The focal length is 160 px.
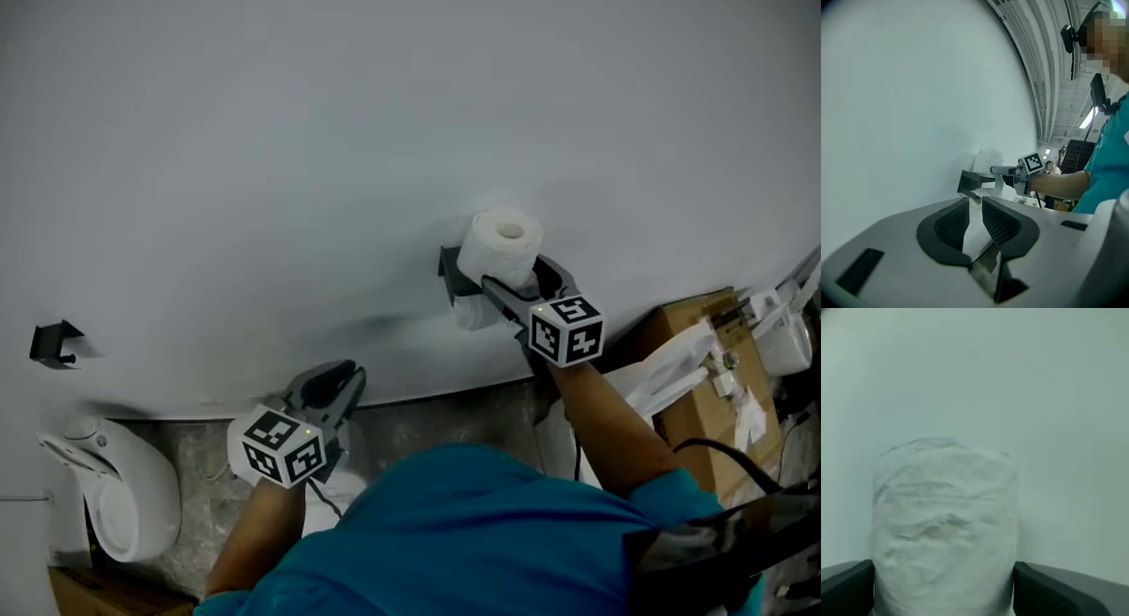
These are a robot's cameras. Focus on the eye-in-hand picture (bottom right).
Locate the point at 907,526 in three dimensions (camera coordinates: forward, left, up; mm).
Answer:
(62, 29, -28)

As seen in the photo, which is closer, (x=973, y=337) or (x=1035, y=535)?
(x=1035, y=535)

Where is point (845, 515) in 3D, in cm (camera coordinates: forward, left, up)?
(23.1, 24.0, -9.7)

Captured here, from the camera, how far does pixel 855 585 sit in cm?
4.6

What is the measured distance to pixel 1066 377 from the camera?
165mm

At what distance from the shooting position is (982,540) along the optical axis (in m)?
0.067

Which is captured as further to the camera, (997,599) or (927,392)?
(927,392)

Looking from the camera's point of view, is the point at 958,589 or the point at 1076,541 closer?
the point at 958,589

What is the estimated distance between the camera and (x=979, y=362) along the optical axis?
0.198 meters

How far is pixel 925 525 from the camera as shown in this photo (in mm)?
62

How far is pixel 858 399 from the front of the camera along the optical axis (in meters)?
0.263

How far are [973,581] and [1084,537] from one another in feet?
0.439

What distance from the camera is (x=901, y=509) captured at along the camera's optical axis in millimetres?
66

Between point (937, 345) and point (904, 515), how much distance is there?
0.855 ft

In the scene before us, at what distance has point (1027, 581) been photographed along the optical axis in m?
0.060

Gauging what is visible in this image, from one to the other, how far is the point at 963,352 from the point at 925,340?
8.5cm

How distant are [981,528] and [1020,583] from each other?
3.4cm

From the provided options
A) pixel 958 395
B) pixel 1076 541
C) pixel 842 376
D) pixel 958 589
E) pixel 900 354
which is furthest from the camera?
pixel 842 376

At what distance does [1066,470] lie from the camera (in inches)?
6.03

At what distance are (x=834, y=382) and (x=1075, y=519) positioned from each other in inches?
21.92

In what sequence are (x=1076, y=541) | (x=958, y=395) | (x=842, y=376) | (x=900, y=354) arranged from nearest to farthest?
(x=1076, y=541) < (x=958, y=395) < (x=900, y=354) < (x=842, y=376)

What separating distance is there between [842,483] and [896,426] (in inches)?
6.43

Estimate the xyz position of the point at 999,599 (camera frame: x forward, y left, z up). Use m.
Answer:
(0.062, -0.015, -0.064)
